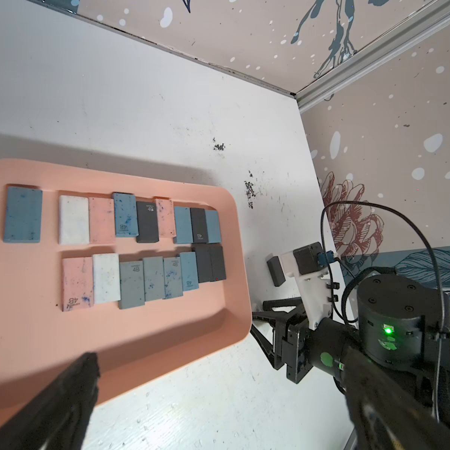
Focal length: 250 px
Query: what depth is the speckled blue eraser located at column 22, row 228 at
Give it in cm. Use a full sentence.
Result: The distance between the lens and the speckled blue eraser located at column 22, row 228 is 21.4 centimeters.
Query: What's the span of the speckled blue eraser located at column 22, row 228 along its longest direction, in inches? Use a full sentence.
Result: Taking its longest dimension, the speckled blue eraser located at column 22, row 228 measures about 1.8 inches.
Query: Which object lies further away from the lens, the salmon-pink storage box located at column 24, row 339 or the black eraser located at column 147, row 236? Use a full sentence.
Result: Of the salmon-pink storage box located at column 24, row 339 and the black eraser located at column 147, row 236, the camera is farther from the black eraser.
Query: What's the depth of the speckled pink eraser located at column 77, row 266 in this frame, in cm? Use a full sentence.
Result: Measured from the camera, the speckled pink eraser located at column 77, row 266 is 23.6 centimeters away.
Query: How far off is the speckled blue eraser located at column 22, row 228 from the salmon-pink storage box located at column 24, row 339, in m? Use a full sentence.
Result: The distance separating the salmon-pink storage box located at column 24, row 339 and the speckled blue eraser located at column 22, row 228 is roughly 0.086 meters.
